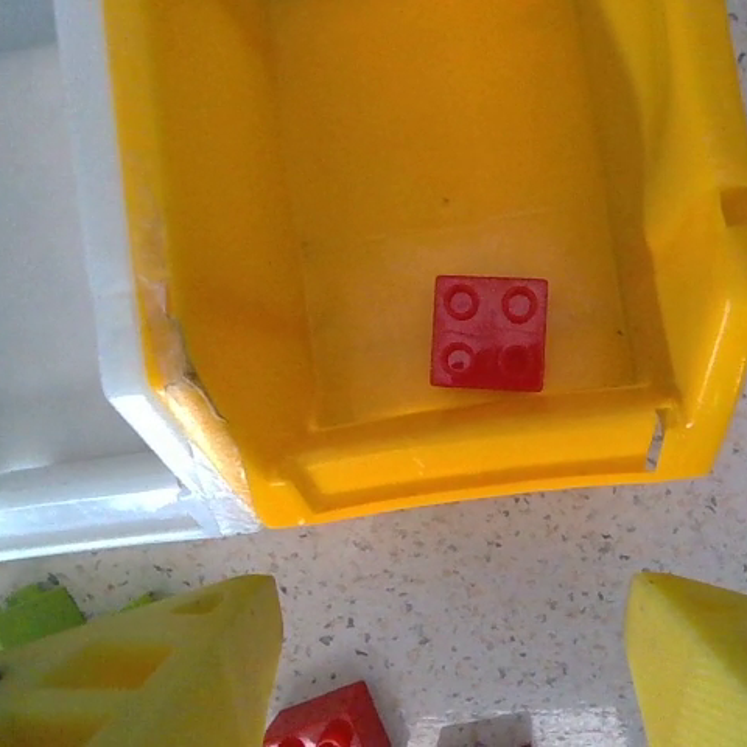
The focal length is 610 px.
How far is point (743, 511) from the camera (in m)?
0.183
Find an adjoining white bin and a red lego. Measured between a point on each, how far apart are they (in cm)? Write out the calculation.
Adjoining white bin: at (47, 473), depth: about 17.7 cm
Red lego: at (490, 319), depth: about 17.0 cm
Difference across the image: about 13.7 cm
Depth difference = 17.7 - 17.0 = 0.7 cm
Total distance = sqrt(difference across the image^2 + depth difference^2) = sqrt(13.7^2 + 0.7^2) = 13.7 cm
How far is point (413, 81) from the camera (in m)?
0.194
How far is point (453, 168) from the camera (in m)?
0.192
